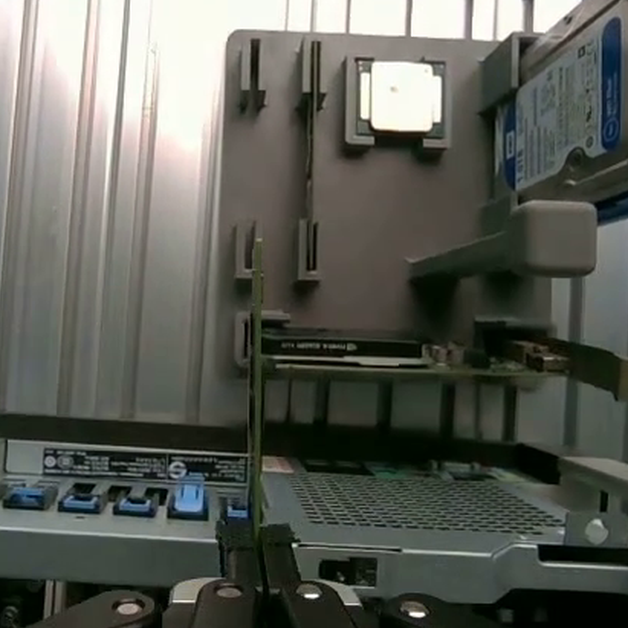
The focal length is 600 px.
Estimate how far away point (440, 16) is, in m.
0.384
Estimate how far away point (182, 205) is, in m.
0.375
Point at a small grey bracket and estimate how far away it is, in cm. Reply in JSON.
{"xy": [500, 66], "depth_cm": 34.6}
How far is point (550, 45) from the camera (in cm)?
30.6
